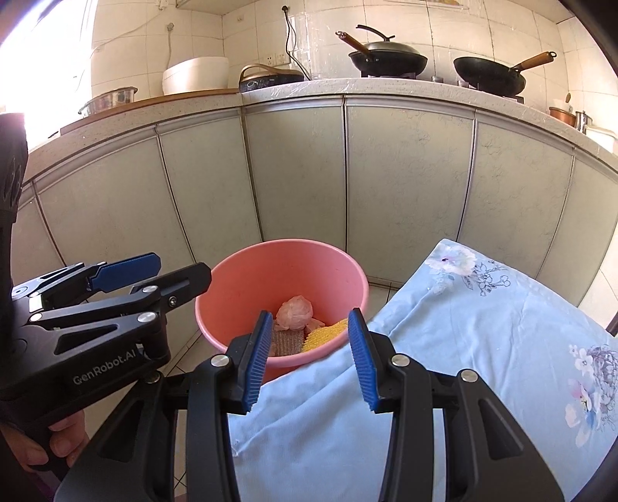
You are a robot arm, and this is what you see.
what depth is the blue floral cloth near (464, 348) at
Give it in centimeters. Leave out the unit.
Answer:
21
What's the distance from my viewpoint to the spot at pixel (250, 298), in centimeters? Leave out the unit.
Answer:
40
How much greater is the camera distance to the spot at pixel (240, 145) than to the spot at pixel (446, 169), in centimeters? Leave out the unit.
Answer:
19
